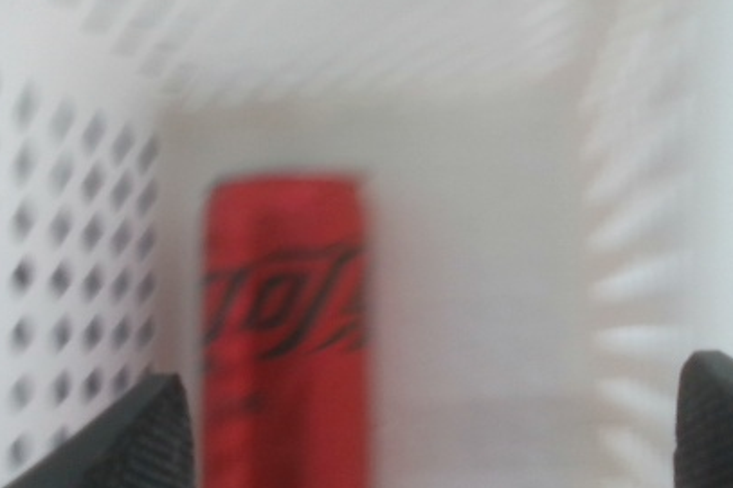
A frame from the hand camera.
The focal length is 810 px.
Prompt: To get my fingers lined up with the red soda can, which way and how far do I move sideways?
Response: Left: 41 millimeters

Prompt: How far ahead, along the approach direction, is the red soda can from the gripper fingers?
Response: 107 millimeters

